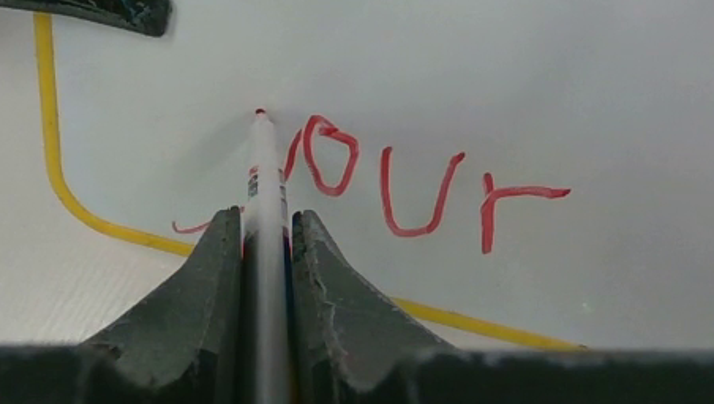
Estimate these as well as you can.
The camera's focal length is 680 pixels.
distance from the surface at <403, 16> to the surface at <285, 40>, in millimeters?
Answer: 36 millimeters
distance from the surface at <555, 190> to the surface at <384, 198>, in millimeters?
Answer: 53 millimeters
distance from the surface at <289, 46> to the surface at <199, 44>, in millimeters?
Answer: 29 millimeters
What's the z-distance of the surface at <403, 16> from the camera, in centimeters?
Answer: 19.3 centimeters
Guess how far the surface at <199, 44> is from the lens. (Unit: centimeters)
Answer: 20.6 centimeters
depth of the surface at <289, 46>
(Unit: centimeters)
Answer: 20.3 centimeters
